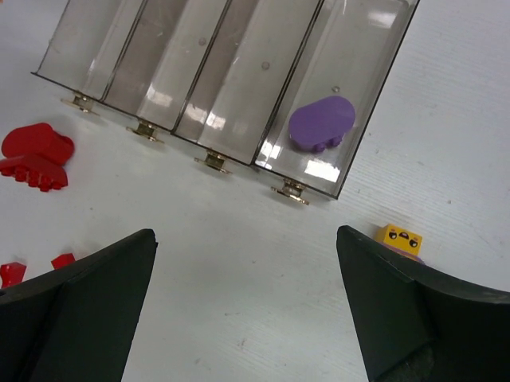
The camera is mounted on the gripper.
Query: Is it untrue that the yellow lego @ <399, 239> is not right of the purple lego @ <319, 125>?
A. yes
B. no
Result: A
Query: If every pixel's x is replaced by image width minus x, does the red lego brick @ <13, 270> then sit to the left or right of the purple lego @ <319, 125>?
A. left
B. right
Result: B
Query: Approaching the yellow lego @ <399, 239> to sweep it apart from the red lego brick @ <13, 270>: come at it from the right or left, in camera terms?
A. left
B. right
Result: A
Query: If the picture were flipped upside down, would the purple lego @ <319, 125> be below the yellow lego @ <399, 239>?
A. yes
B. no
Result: A
